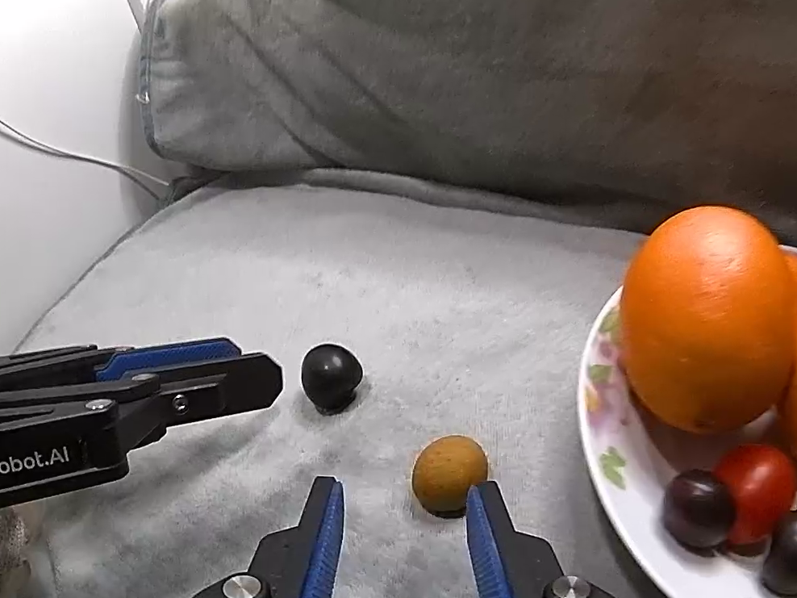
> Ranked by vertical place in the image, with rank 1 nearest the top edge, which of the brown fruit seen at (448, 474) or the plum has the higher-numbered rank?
The brown fruit
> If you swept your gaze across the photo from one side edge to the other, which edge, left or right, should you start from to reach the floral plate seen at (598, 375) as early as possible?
Right
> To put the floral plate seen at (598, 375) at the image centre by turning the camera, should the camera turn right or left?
Right
